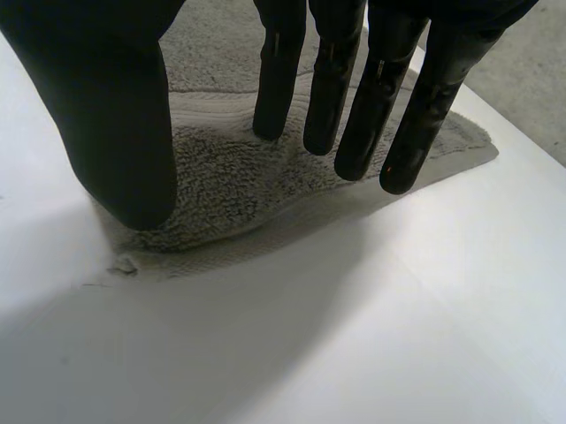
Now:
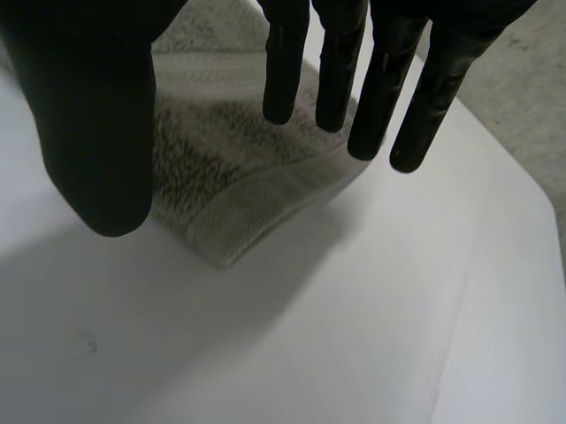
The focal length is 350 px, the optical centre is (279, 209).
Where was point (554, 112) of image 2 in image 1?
out of view
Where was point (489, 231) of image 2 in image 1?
out of view
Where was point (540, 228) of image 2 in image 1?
out of view
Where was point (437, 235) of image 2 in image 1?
out of view
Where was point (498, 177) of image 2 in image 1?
out of view
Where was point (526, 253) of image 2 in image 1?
out of view
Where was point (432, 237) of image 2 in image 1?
out of view
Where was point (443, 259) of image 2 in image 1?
out of view
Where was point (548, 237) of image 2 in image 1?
out of view
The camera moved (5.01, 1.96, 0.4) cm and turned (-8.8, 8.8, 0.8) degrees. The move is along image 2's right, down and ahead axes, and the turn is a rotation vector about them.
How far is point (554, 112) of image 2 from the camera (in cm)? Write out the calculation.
Same point in image 1: out of view, so can't triangulate
Depth by eye ~ 53.5 cm
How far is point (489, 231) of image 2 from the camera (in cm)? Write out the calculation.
Same point in image 1: out of view, so can't triangulate
Depth by eye ~ 31.5 cm
